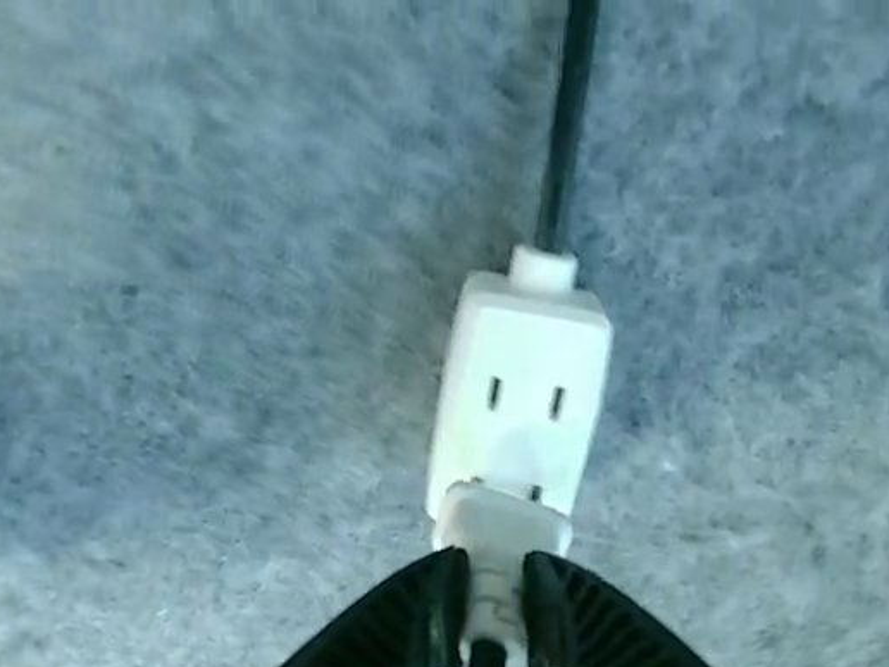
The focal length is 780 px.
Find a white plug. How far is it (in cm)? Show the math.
Position in the image: (522, 386)
Endpoints: (443, 376), (602, 404)
Apparent span = √((602 − 443)² + (404 − 376)²) = 161 px
Physical span ≈ 3.0 cm
Distance from the camera = focal length × physical span / apparent span = 780 × 3.0 / 161 = 14.5 cm
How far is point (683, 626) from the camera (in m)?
0.218
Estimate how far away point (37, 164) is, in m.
0.139
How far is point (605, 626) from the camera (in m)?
0.106
